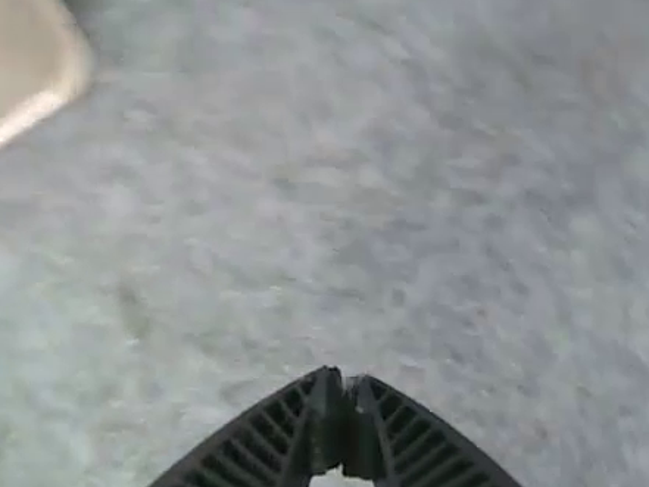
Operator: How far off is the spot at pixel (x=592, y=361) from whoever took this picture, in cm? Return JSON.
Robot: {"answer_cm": 25.1}
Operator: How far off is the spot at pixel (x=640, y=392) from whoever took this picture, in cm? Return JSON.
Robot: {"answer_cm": 24.7}
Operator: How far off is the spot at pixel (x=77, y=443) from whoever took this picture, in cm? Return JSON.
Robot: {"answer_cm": 28.7}
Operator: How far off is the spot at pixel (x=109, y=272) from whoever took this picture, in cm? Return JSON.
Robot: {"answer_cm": 28.6}
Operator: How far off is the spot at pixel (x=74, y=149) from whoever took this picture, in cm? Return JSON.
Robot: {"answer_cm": 28.9}
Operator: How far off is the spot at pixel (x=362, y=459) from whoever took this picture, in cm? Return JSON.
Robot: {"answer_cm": 11.9}
